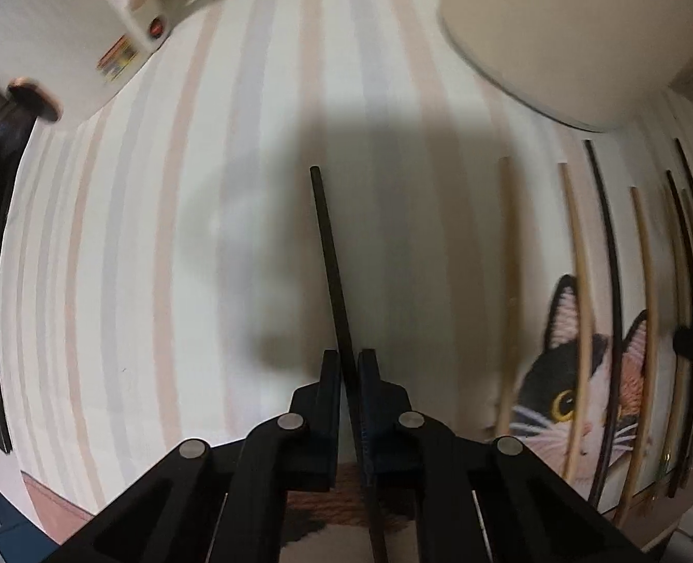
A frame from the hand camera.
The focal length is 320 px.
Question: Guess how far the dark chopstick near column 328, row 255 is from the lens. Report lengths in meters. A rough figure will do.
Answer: around 0.14 meters

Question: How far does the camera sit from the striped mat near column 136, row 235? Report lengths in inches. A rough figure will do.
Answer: around 6 inches

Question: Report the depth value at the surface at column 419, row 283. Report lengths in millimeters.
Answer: around 139 millimeters

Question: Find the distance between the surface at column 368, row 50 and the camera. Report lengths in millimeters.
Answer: around 163 millimeters

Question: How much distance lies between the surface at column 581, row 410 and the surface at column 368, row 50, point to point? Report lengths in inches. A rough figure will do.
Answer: around 10 inches

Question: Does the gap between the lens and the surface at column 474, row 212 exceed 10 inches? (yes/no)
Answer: no

